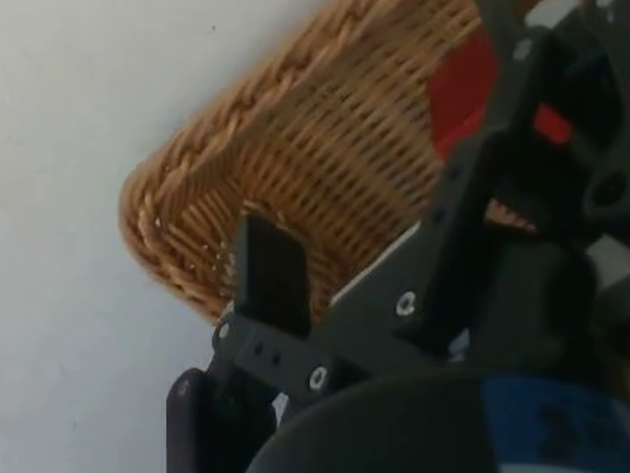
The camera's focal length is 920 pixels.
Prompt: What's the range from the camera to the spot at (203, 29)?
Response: around 352 millimeters

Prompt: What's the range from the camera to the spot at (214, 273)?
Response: around 357 millimeters

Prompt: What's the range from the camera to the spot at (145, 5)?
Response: around 347 millimeters

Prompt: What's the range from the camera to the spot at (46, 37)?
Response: around 355 millimeters

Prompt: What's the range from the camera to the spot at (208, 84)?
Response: around 367 millimeters

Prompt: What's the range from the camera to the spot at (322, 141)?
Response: around 370 millimeters

